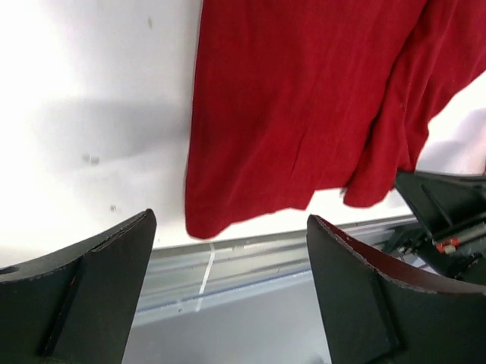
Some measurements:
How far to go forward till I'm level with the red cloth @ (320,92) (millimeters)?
105 mm.

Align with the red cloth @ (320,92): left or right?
Right.

